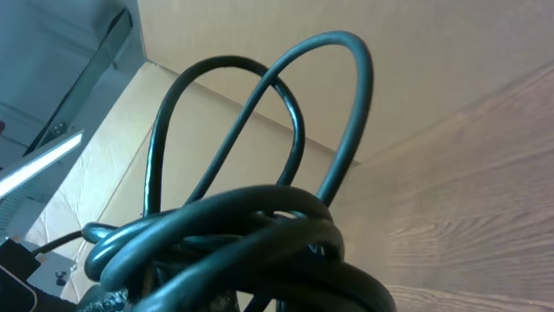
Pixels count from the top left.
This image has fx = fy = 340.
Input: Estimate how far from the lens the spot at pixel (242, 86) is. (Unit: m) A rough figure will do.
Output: 0.99 meters
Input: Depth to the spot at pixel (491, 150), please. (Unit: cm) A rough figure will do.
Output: 60 centimeters
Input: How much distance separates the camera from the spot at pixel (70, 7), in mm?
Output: 3100 millimeters
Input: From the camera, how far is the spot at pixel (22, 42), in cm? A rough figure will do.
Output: 292 centimeters
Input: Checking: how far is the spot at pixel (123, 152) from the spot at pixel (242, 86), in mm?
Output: 414 millimeters
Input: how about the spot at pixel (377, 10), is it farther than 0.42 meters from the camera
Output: yes
